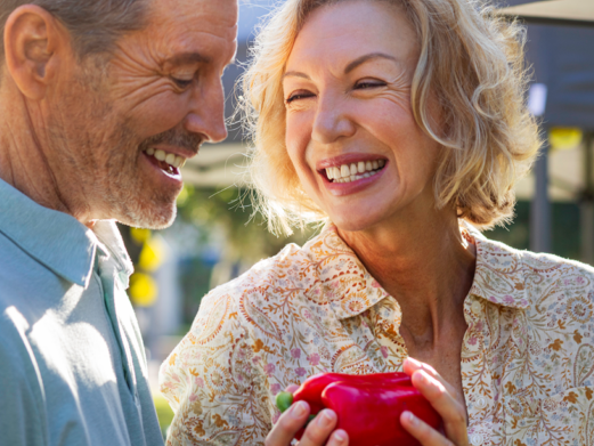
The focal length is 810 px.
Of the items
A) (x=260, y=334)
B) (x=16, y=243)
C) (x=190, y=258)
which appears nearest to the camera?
(x=16, y=243)

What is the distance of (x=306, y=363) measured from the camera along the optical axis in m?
2.16

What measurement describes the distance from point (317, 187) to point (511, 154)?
65cm

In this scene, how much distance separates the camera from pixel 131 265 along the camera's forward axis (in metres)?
1.98

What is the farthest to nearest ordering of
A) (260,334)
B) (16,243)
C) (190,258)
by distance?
(190,258) → (260,334) → (16,243)

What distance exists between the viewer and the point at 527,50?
13.3 feet

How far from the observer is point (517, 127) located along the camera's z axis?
8.28ft

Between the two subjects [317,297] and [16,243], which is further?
[317,297]

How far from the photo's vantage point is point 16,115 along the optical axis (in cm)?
155

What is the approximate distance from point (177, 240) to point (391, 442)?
17241mm

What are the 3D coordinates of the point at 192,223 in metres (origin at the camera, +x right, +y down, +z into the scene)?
(-1.99, 0.00, 15.56)

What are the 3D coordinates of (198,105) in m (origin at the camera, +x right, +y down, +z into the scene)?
(-0.20, -0.24, 1.69)

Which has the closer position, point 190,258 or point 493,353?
point 493,353

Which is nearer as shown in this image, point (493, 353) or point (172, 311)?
point (493, 353)

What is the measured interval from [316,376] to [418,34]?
1.04 m

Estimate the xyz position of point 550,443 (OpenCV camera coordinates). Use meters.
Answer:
(0.69, 0.60, 2.18)

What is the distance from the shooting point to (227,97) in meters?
4.22

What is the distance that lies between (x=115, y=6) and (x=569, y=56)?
10.4ft

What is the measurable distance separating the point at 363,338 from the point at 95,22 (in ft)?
3.73

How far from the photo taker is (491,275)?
241cm

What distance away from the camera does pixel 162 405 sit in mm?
14704

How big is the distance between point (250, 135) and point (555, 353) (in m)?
1.30

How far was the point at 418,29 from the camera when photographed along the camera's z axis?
7.43 feet
